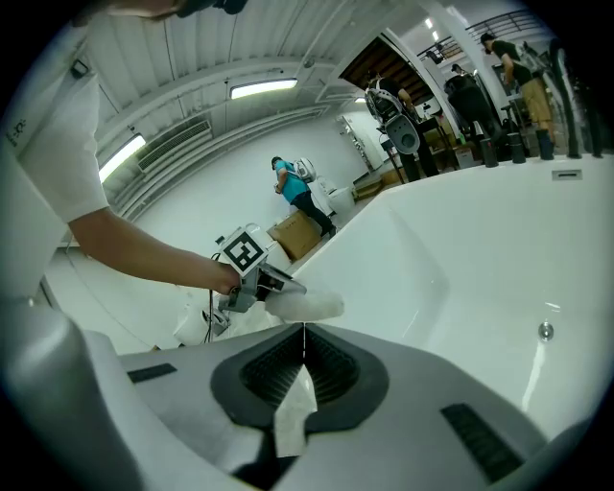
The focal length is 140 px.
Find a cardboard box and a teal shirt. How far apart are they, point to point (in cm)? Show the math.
Cardboard box: at (295, 234), depth: about 218.1 cm
Teal shirt: at (295, 186), depth: about 195.5 cm
Gap in the image plane: about 67.0 cm
Depth gap = 218.1 - 195.5 = 22.6 cm
Total distance = sqrt(gap in the image plane^2 + depth gap^2) = sqrt(67.0^2 + 22.6^2) = 70.7 cm
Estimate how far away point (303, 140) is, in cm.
291.1
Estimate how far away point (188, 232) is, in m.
2.119
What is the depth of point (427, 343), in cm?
38.2
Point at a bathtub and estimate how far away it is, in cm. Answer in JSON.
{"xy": [414, 291], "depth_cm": 52.3}
